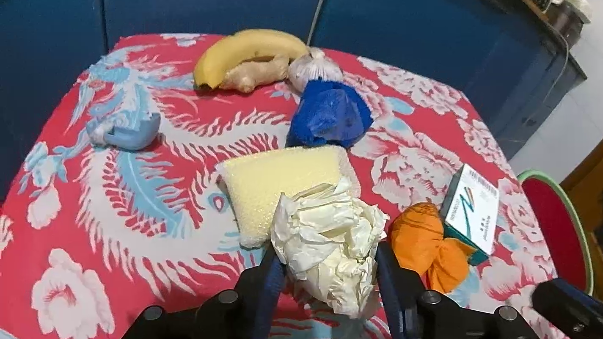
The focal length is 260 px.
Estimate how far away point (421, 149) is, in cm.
25.5
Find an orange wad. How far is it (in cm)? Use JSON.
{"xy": [428, 250], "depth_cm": 15.3}
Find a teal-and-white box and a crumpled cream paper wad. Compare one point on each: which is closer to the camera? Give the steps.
Teal-and-white box: at (472, 216), depth ≈ 18.8 cm
Crumpled cream paper wad: at (330, 241), depth ≈ 10.2 cm
Compare the depths: 10.2 < 18.8
Closer to the camera: crumpled cream paper wad
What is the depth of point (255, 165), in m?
0.15
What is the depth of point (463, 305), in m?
0.16
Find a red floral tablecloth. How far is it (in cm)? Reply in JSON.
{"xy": [127, 229], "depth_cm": 12.3}
